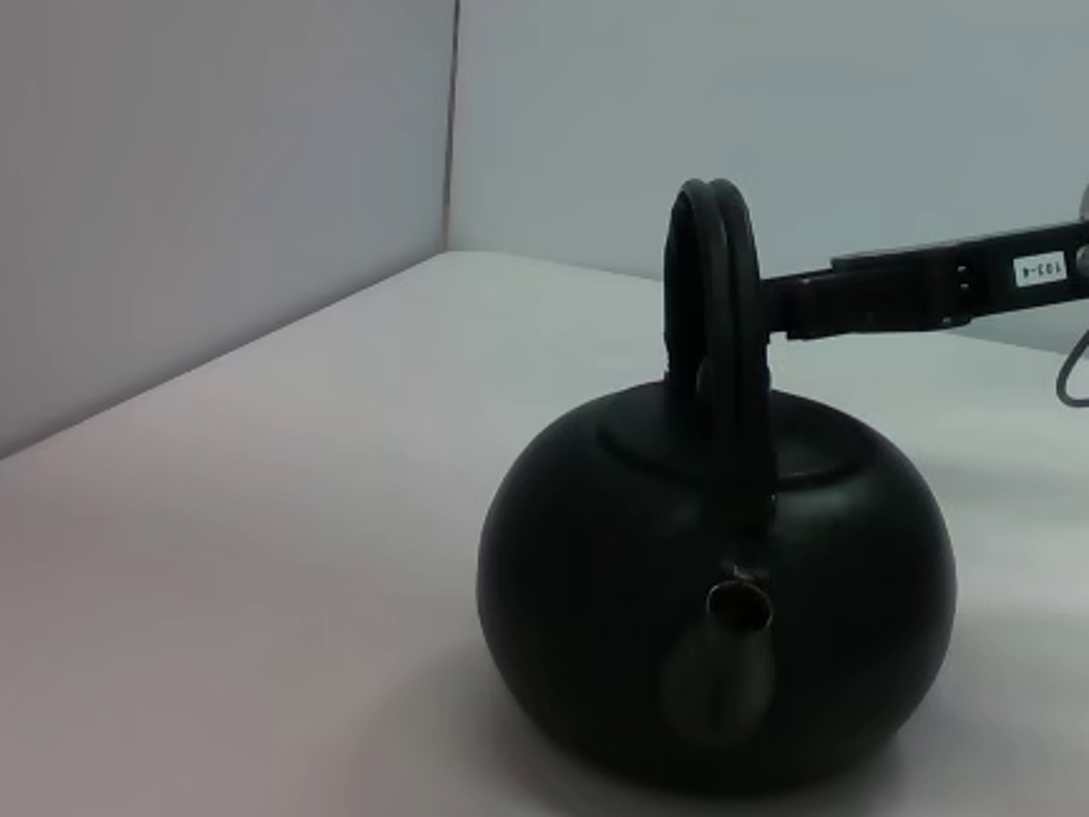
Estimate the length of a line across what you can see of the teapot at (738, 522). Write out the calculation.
True size ~ 11.8 cm
Endpoints: (564, 415), (944, 650)
Size in the image = sqrt((944 - 564)**2 + (650 - 415)**2) = 447 px
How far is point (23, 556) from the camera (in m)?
0.49
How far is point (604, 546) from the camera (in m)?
0.37
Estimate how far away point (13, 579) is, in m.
0.48
